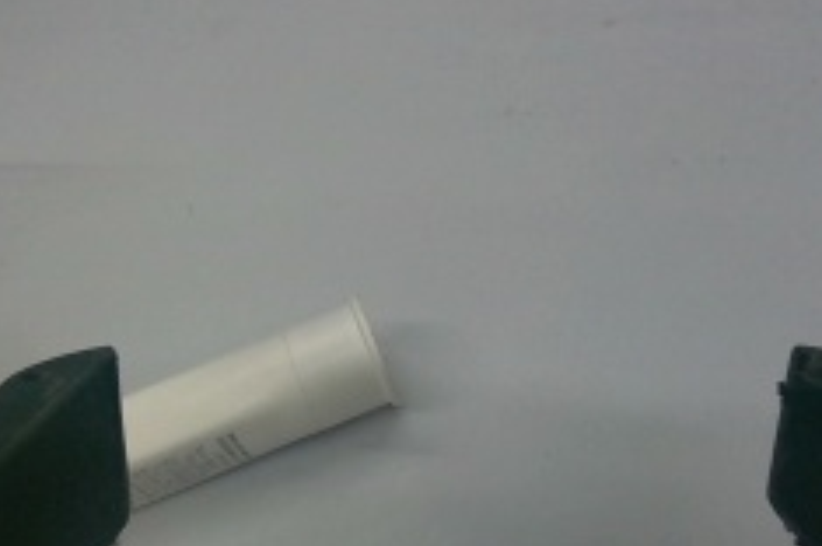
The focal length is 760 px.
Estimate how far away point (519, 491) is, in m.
0.162
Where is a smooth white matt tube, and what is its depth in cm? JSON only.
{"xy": [250, 404], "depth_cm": 16.3}
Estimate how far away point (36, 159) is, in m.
0.266
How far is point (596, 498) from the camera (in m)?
0.158
